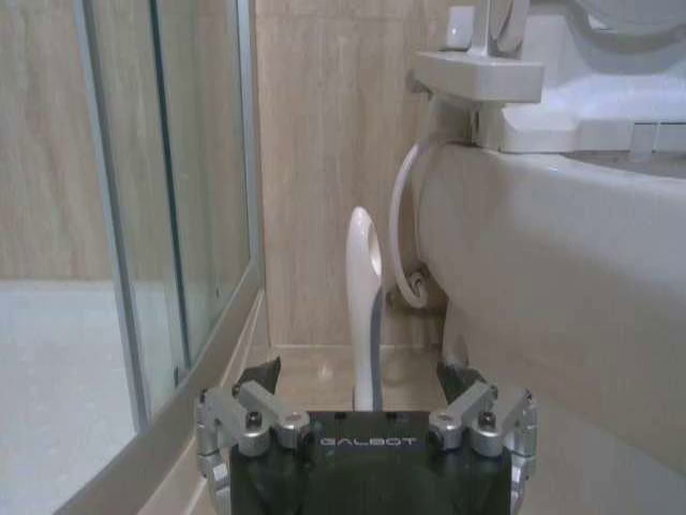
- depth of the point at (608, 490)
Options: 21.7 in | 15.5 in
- 15.5 in
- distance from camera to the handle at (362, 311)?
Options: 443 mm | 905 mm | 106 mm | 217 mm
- 217 mm
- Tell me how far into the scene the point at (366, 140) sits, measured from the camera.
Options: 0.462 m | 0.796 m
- 0.796 m
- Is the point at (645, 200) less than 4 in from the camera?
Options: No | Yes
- No
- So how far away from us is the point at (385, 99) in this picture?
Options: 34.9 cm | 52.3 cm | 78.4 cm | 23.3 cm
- 78.4 cm
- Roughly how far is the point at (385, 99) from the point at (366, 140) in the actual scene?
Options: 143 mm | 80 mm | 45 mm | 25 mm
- 80 mm
